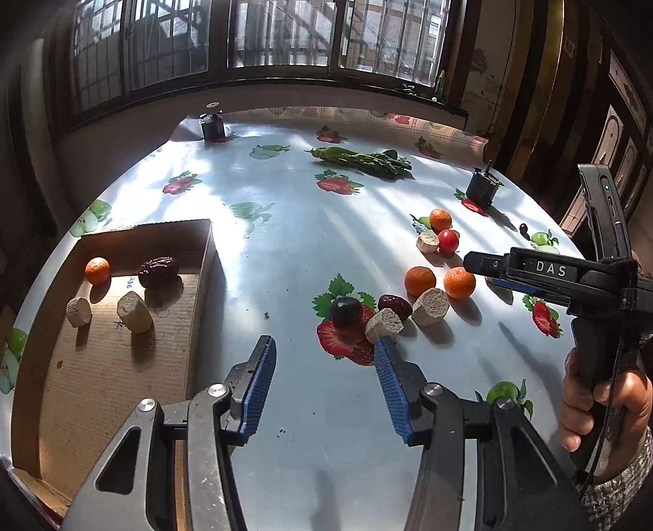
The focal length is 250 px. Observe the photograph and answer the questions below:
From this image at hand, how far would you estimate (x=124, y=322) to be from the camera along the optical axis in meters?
0.157

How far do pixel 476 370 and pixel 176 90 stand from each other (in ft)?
5.196

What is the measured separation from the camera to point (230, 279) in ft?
0.759

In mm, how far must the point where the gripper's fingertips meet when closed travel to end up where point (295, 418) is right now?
72

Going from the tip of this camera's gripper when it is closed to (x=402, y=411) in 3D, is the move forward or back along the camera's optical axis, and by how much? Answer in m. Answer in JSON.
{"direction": "back", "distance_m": 0.060}

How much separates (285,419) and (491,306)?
24.4 cm

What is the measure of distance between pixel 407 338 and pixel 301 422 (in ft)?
0.373

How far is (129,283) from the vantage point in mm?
207

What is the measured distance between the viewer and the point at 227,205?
31.5 centimetres

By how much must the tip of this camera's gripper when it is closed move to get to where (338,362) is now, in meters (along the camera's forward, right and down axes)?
(0.057, 0.010, 0.033)

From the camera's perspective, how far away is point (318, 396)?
6.59 inches

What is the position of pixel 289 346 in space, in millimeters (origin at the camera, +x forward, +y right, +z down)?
(192, -29, 57)

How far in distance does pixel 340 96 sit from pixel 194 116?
76.8cm

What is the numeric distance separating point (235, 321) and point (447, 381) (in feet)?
0.616

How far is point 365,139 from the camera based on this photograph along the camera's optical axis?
1.868 feet

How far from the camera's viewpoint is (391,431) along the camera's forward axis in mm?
151

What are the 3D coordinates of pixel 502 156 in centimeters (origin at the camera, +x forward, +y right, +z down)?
(108.5, 104.0, -70.0)

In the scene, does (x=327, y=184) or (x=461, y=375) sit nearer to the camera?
(x=461, y=375)

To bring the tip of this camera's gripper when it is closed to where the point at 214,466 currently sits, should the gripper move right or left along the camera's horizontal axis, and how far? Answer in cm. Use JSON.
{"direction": "left", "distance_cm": 2.7}

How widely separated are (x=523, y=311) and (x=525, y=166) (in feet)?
4.067

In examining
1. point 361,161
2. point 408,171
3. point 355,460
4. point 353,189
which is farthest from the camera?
point 408,171

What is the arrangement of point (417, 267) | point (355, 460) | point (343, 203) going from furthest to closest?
point (343, 203), point (417, 267), point (355, 460)

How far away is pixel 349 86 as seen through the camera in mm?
962

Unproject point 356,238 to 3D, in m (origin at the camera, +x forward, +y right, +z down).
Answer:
(0.289, 0.035, -0.043)

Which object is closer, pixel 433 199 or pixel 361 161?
pixel 433 199

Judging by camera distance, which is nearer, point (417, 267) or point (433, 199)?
point (417, 267)

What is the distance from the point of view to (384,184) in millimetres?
401
